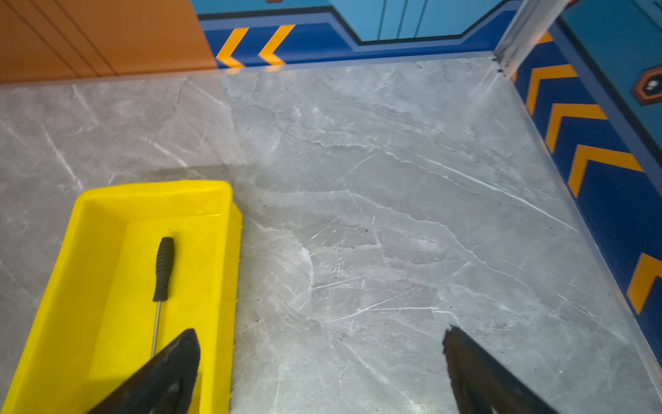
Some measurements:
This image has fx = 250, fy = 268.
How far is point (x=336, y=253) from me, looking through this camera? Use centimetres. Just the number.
33.6
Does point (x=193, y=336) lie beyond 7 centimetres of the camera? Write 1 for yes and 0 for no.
1
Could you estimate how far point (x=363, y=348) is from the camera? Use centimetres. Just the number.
29.5
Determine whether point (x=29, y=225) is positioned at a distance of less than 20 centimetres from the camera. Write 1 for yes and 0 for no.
0
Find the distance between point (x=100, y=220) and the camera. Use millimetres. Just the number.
299
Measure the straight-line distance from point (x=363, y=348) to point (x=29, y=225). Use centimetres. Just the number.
49.7
